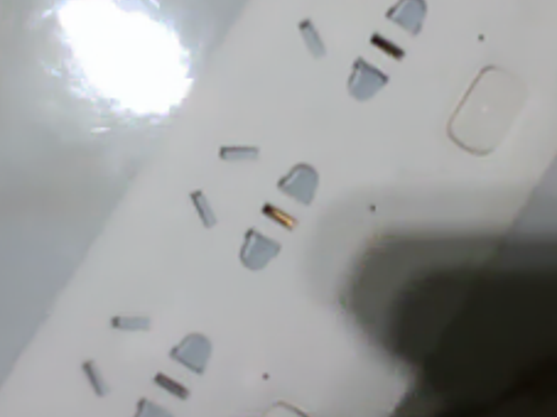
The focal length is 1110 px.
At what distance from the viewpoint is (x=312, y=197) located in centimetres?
23.1

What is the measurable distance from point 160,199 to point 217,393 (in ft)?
0.138

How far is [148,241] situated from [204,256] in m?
0.012

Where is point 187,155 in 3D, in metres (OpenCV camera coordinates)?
(-0.019, -0.011, 0.230)

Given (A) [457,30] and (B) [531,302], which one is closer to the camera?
(A) [457,30]

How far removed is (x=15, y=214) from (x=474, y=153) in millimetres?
106

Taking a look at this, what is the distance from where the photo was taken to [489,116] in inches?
9.14

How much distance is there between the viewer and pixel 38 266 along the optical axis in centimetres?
25.8

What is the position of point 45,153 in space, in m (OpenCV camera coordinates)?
(-0.054, -0.013, 0.258)

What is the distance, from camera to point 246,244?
0.230 m

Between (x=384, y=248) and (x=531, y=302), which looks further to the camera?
(x=531, y=302)

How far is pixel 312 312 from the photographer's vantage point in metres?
0.231

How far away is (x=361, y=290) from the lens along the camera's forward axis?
0.761 feet

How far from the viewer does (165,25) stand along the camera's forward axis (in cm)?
25.8

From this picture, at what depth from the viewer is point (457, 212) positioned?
0.765 ft

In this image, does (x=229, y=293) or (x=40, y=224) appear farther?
(x=40, y=224)

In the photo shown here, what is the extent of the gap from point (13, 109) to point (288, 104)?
69 mm

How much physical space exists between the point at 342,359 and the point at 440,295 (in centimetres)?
2.5

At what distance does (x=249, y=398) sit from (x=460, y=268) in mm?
52

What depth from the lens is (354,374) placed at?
232 mm

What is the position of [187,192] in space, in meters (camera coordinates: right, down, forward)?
(-0.019, -0.003, 0.230)
